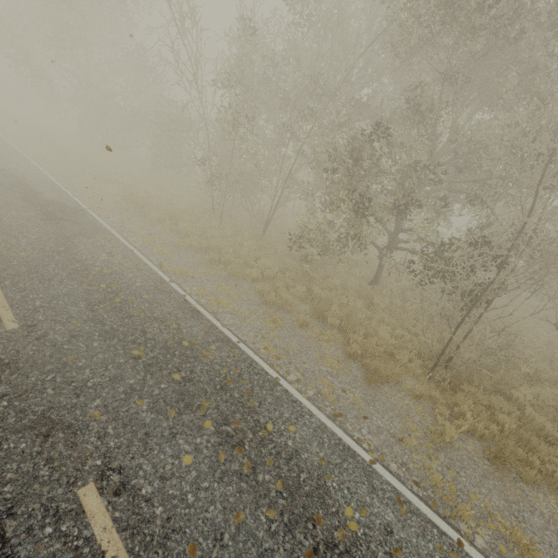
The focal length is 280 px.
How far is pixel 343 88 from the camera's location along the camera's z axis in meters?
11.0

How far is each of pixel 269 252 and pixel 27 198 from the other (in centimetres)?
962

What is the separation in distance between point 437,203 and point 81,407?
10823mm

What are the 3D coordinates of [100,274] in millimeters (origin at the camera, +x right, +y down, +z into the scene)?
(-4835, -130, 7566)

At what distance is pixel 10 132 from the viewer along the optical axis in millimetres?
19750

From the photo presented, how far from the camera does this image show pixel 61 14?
53.5ft

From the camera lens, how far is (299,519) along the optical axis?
3.82m

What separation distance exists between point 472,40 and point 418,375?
30.6 feet

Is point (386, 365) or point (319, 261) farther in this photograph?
point (319, 261)

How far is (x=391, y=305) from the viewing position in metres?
12.1

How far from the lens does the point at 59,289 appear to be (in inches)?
257

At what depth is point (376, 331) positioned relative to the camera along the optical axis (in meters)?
9.40

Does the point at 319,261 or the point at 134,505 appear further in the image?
the point at 319,261

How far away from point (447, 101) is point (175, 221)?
36.6ft

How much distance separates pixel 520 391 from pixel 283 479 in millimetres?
8791

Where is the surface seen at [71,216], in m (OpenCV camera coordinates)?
(-7.65, -2.29, 10.27)

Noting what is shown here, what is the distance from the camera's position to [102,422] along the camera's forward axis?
4176 mm

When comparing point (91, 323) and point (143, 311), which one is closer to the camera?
point (91, 323)

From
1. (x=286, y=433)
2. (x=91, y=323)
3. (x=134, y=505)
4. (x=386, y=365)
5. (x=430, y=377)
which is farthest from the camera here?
(x=430, y=377)

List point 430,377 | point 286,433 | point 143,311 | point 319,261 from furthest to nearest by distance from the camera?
point 319,261 → point 430,377 → point 143,311 → point 286,433

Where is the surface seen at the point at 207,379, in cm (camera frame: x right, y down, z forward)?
(-141, 198, 548)

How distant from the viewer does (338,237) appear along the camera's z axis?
11.4m

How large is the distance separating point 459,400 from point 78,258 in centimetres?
1096
